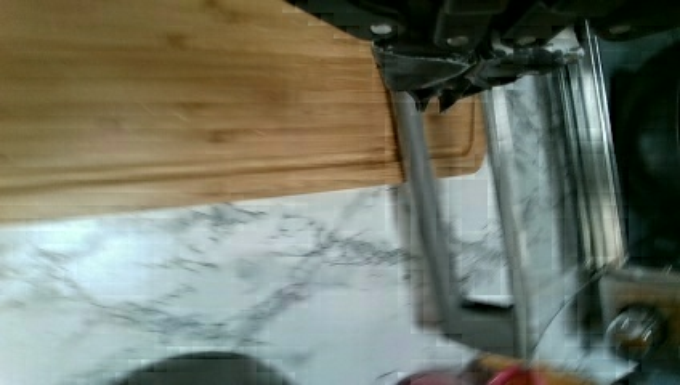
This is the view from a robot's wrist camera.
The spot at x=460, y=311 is 4.7 cm above the countertop.
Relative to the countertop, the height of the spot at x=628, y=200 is 4.7 cm.
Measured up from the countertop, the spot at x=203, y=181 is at 1.5 cm.
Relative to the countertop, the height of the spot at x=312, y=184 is 1.7 cm.
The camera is 28.2 cm above the countertop.
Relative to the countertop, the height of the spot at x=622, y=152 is 4.9 cm.
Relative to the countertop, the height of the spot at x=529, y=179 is 0.0 cm.
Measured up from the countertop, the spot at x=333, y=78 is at 1.7 cm.
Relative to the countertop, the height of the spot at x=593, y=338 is 0.0 cm.
